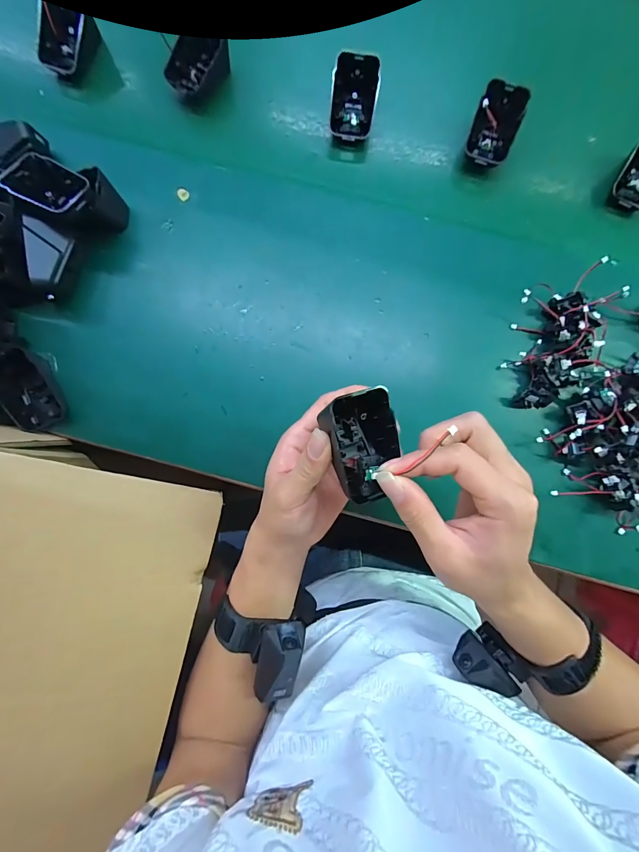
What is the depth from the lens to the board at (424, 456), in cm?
21.7
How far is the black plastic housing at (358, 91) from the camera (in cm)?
37.0
